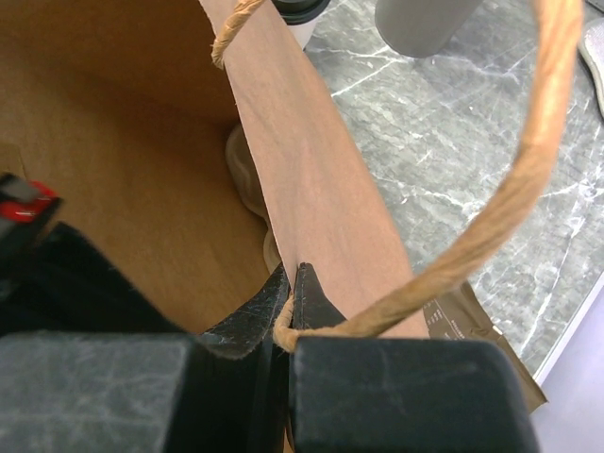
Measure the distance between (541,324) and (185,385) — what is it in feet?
1.748

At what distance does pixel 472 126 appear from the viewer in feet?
1.546

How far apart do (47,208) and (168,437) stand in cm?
11.2

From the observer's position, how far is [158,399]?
3.1 centimetres

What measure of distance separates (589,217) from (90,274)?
0.566m

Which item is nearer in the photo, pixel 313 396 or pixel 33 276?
pixel 313 396

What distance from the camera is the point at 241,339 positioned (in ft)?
0.245

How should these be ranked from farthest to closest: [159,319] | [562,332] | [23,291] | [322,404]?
[562,332]
[159,319]
[23,291]
[322,404]

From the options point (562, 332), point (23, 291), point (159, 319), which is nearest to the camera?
point (23, 291)

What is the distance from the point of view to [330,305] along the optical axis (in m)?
0.099

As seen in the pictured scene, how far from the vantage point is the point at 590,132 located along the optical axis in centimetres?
49.1

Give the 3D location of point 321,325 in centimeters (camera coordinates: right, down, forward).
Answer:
(0.3, 2.3, 8.4)

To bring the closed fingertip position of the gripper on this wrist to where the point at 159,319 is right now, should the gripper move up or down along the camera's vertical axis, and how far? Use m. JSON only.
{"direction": "down", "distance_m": 0.019}

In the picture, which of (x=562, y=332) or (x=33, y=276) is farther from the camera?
(x=562, y=332)

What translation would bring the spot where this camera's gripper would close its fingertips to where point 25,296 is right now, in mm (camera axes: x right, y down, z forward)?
(-80, 3, -38)

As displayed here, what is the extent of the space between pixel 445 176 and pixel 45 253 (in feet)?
1.420

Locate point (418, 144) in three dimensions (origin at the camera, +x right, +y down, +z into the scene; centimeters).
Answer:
(13.6, -9.9, 46.0)

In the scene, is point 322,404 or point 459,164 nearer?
point 322,404

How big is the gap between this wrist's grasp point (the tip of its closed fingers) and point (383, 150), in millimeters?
338

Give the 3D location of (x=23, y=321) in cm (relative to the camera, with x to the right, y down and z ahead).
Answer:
(-8.7, 2.9, 11.1)

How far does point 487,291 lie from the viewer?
0.454m

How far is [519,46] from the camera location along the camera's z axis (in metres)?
0.490

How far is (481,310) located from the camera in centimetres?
43.3

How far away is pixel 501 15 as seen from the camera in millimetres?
492

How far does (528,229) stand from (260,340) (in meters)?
0.489

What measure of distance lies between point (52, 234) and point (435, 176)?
1.380 feet

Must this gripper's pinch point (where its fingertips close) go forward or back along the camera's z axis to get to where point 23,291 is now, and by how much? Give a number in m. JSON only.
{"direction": "back", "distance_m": 0.039}
